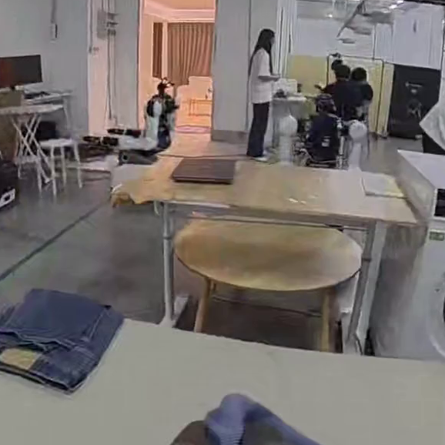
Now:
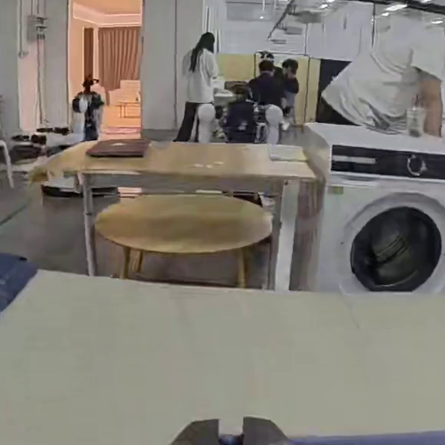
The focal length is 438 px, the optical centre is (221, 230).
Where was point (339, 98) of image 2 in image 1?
[437, 127]
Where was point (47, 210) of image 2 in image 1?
[117, 216]
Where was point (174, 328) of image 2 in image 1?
[277, 406]
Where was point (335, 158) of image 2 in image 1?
[439, 202]
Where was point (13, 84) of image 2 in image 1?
[83, 79]
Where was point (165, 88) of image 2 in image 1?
[238, 90]
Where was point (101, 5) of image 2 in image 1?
[171, 0]
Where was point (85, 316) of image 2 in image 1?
[179, 385]
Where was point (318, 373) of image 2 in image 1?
out of view
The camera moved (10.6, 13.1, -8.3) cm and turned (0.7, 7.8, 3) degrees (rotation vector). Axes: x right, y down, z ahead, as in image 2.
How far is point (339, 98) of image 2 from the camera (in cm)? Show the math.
Same point in image 1: (437, 127)
Lens distortion: too large to triangulate
Depth ≈ 196.4 cm
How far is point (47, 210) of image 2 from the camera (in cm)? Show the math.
Same point in image 1: (117, 216)
Lens distortion: too large to triangulate
Depth ≈ 329.9 cm
